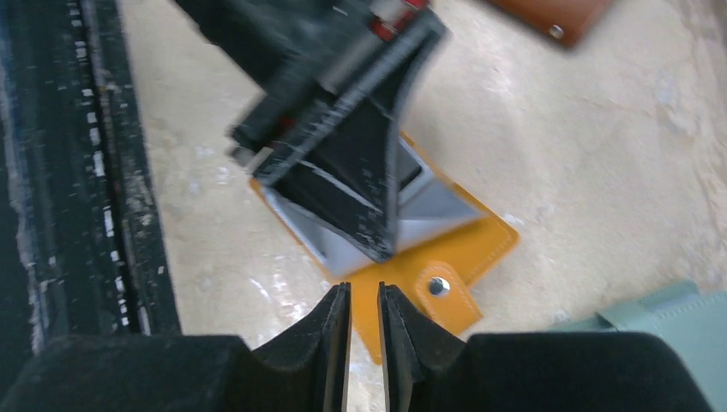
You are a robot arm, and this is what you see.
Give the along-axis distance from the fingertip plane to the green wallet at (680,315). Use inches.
Approximately 1.0 in.

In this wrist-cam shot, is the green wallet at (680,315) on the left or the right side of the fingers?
That's right.

